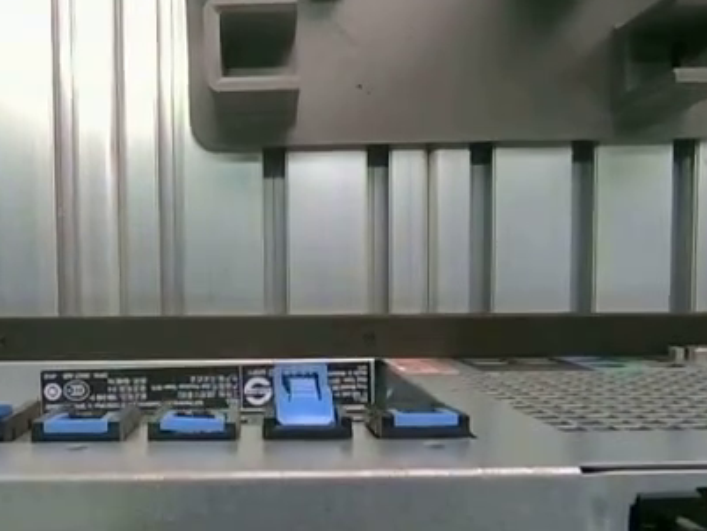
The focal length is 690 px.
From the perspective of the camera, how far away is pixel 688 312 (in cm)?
28.3

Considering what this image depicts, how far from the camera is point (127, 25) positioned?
26.0 centimetres

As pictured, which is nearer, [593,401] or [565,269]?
[593,401]

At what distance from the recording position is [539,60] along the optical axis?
27.5 centimetres

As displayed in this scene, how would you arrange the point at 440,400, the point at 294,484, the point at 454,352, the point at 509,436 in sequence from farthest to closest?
1. the point at 454,352
2. the point at 440,400
3. the point at 509,436
4. the point at 294,484

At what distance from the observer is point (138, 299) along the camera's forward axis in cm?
25.6

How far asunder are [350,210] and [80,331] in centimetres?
11.1

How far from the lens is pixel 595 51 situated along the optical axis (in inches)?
10.93

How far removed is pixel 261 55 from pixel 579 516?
19.2cm

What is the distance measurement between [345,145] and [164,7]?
8.5cm

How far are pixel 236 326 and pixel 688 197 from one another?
0.599 feet

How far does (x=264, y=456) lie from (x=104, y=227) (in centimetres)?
17.7

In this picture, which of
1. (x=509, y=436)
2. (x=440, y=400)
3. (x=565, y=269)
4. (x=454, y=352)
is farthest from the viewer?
(x=565, y=269)

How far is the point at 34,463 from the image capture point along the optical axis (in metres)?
0.097

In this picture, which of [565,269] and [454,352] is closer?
[454,352]

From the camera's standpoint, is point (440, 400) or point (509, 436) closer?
point (509, 436)

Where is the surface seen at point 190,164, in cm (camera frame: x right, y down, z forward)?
(-6.2, -3.8, 26.1)

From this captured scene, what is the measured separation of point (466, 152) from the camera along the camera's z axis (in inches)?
10.85

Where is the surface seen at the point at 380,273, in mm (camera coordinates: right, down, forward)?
(10, 3, 269)

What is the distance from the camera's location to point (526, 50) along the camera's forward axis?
274 mm

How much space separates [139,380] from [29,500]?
153mm

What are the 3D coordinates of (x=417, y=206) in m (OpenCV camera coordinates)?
(0.024, -0.022, 0.273)

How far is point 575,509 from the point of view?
0.101 metres
